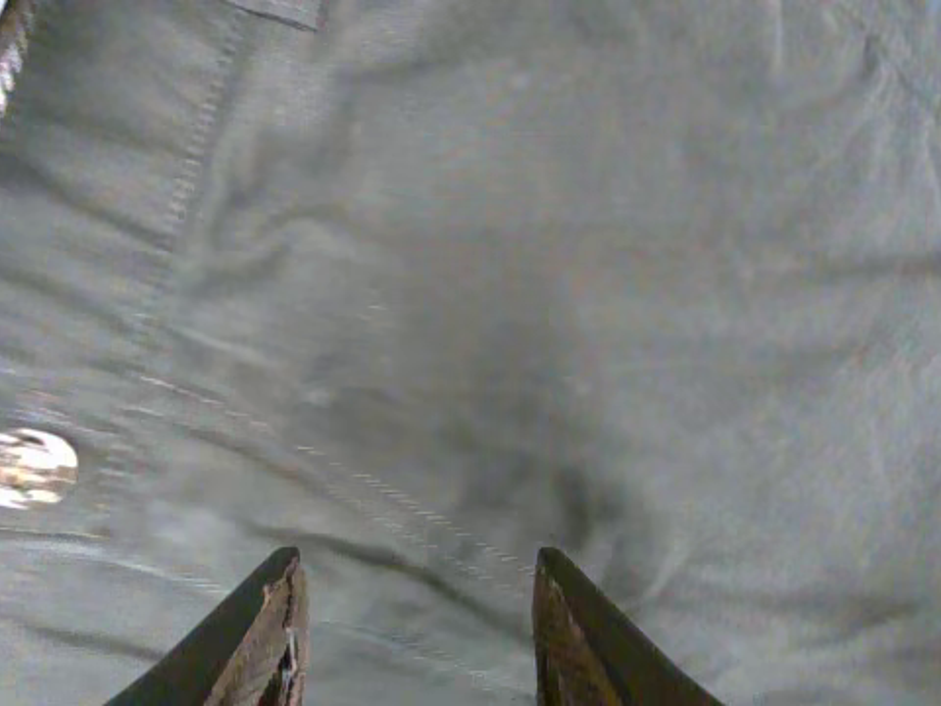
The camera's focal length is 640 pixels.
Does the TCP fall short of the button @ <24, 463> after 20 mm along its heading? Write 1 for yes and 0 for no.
1

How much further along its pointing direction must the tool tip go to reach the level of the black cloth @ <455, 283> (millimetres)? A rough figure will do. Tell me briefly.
90 mm more.

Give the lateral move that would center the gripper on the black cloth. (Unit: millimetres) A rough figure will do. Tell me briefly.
Best guess: 9 mm right.

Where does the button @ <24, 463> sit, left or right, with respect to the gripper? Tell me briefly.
Left, judging by the image.

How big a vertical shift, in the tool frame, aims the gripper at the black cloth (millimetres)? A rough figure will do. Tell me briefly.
About 15 mm up.

